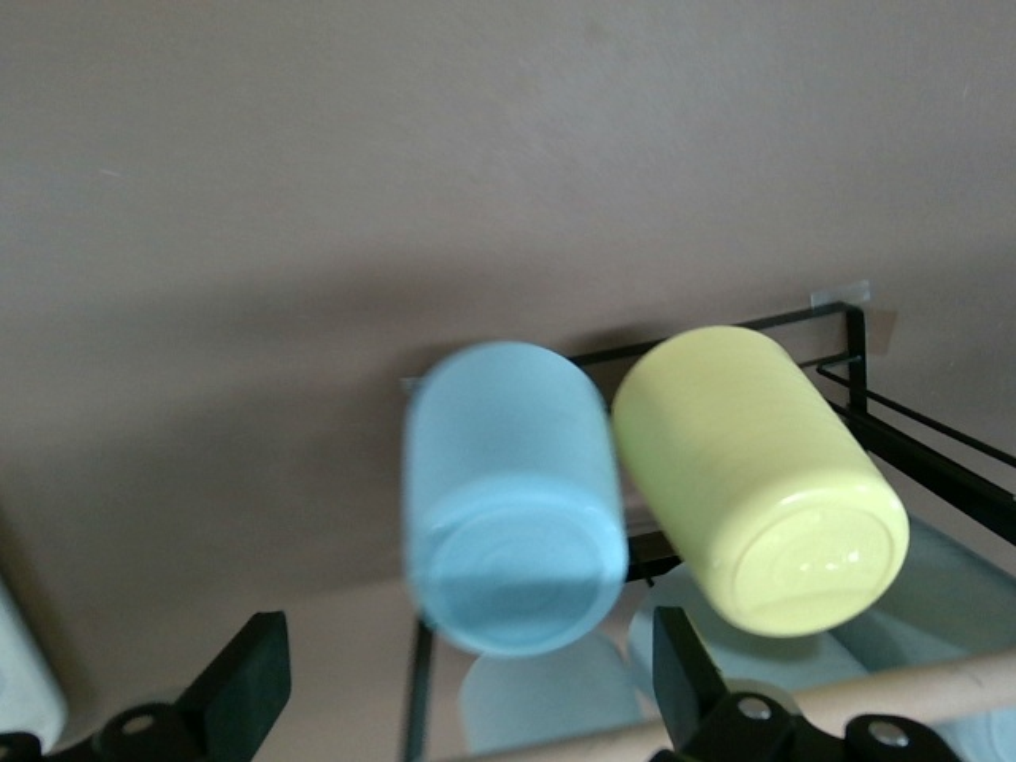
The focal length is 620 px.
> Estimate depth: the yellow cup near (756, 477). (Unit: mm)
163 mm
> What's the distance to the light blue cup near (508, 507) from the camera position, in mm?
171 mm
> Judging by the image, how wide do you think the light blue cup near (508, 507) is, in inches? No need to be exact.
3 in
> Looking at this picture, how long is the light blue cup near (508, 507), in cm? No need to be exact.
11 cm
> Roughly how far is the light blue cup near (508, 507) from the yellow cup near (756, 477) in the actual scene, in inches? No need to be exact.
3 in
